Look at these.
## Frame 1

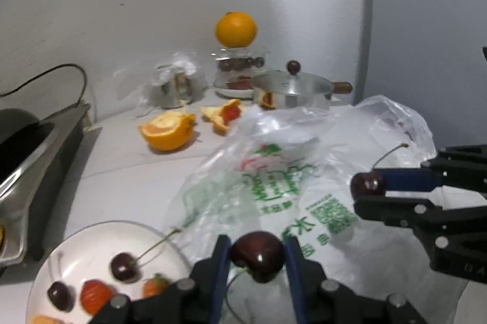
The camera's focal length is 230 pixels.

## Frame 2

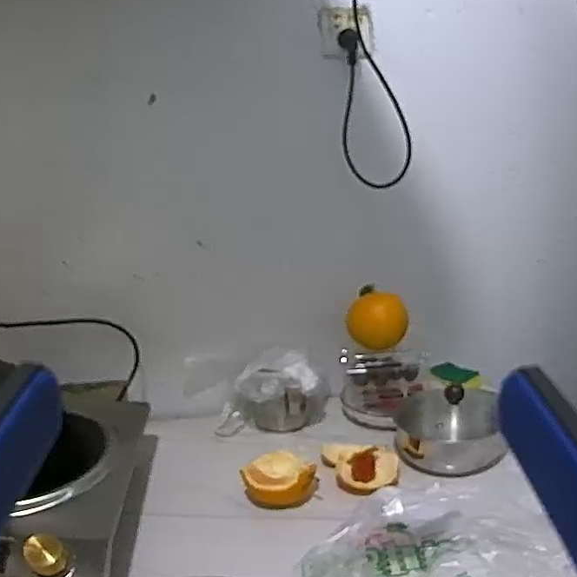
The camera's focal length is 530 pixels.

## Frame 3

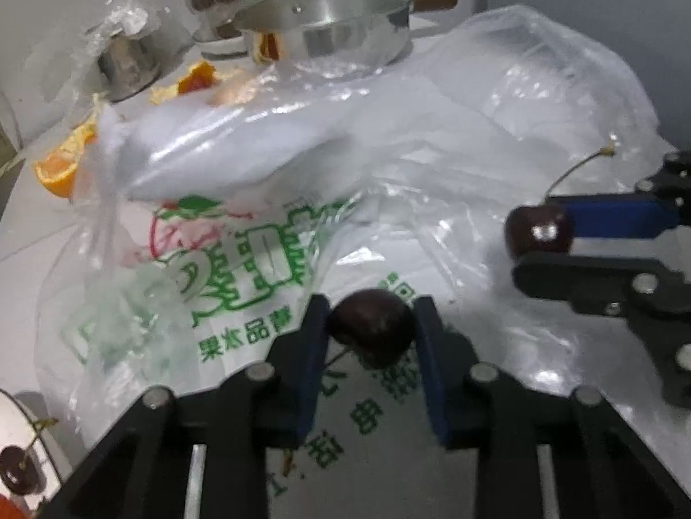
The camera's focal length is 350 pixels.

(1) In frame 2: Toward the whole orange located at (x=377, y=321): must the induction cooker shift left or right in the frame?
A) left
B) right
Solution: B) right
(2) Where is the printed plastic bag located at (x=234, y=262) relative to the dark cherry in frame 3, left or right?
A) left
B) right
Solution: A) left
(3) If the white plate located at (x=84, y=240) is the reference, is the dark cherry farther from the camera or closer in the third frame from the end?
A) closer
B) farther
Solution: A) closer
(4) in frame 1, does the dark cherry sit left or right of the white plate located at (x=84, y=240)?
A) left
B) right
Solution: B) right
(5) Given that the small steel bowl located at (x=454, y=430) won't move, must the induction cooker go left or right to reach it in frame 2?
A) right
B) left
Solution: A) right
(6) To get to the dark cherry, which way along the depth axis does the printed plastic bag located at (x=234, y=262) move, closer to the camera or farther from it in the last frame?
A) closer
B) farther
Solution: A) closer
